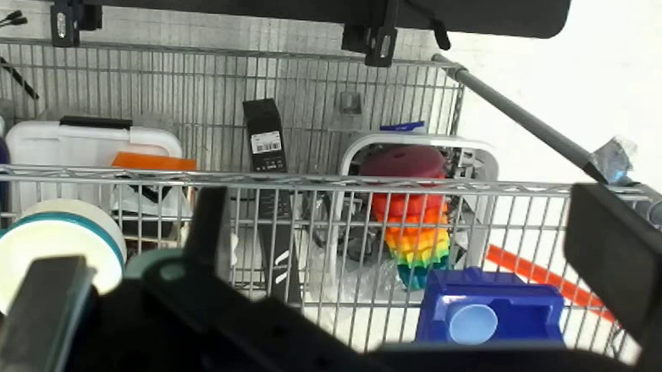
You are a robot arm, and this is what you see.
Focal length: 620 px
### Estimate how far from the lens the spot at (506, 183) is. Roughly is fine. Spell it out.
seventy centimetres

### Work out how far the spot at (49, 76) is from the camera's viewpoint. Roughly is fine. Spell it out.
one hundred twenty-one centimetres

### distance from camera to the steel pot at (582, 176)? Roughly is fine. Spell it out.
not visible

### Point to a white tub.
(455, 140)

